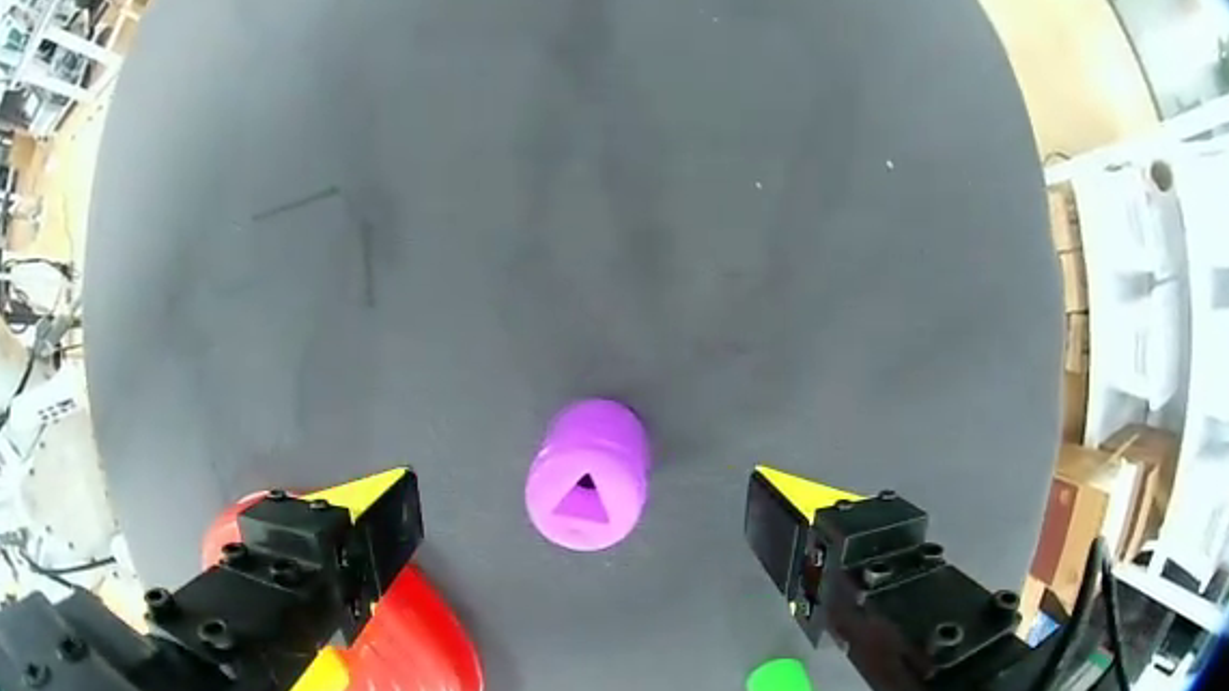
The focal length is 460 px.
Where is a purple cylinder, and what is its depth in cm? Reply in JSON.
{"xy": [588, 472], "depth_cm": 11.1}
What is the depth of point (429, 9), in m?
0.161
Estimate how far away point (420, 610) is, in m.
0.157
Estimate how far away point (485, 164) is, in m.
0.160
